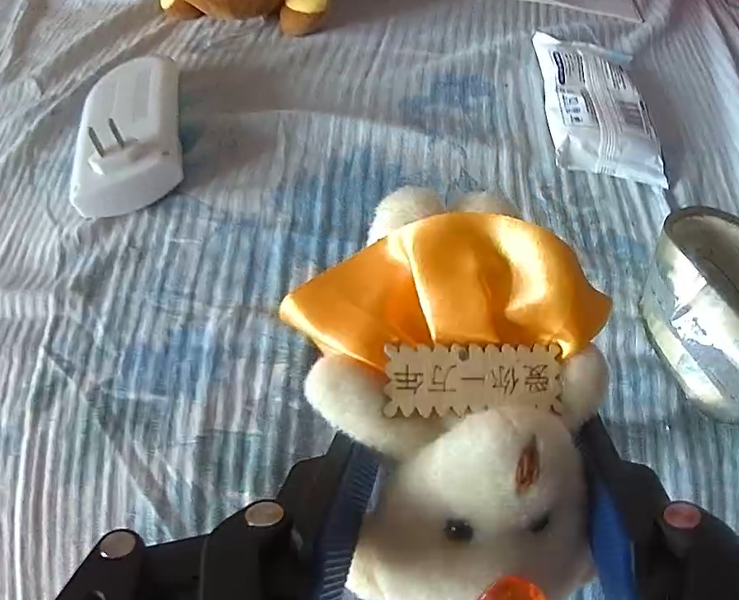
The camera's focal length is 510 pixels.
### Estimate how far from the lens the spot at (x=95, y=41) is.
It's about 318 mm away.

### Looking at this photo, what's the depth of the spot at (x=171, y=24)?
Looks like 326 mm.

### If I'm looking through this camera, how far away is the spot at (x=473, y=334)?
105 mm from the camera.

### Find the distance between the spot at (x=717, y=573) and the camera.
It's roughly 52 mm from the lens.

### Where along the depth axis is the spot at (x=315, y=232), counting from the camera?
About 242 mm.

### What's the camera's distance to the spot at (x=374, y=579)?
Maybe 91 mm.

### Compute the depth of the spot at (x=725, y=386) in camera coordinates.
Maybe 176 mm.

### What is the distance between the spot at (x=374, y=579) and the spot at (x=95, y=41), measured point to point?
Roughly 406 mm.

